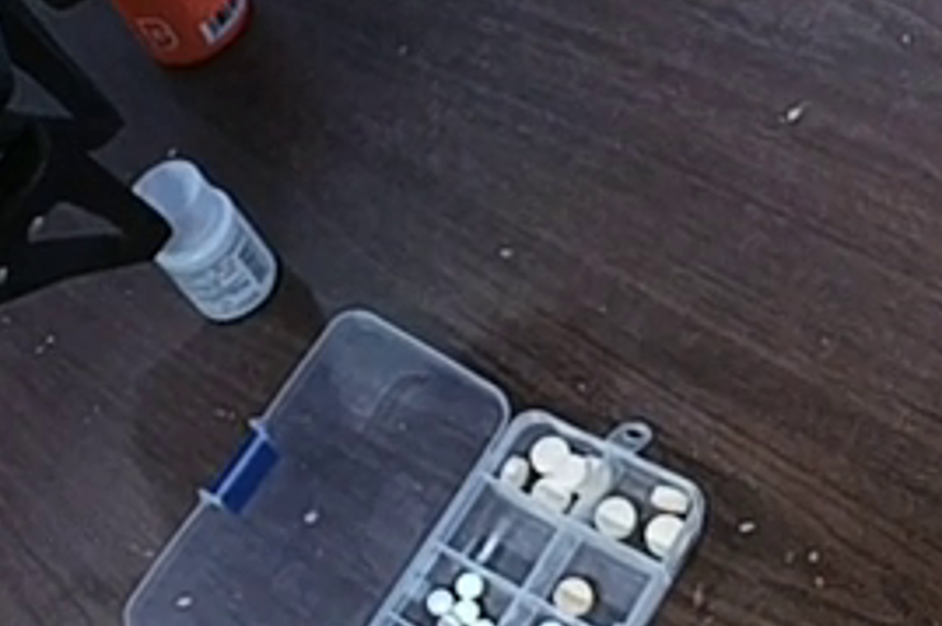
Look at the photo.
**Question:** If this photo were printed on thin paper and viewed from the back against a light, which side would the small white bottle at <211, 260> be on, right or left?
**Answer:** right

**Question:** Sliding the small white bottle at <211, 260> straight sideways out of the frame, which way is the longer trip, left or right?
**Answer:** right

